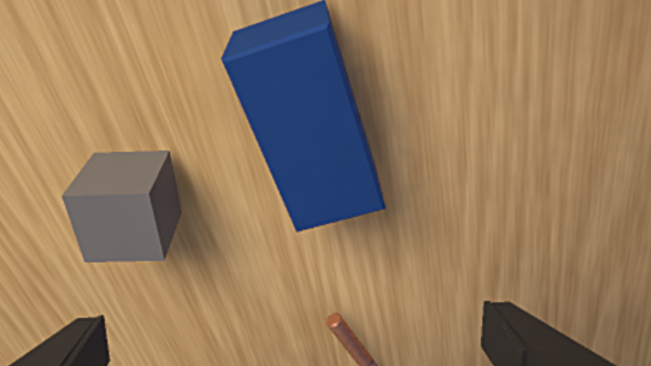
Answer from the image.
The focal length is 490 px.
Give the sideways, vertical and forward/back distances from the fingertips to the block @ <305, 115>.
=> Go 0.1 inches to the right, 1.9 inches up and 0.8 inches forward.
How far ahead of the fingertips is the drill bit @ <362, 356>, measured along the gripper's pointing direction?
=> The drill bit @ <362, 356> is 2.9 inches ahead.
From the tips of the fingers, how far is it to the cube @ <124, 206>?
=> Something like 2.4 inches.
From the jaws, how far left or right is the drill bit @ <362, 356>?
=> Probably 1.1 inches to the right.
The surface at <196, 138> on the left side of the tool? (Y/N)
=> Y
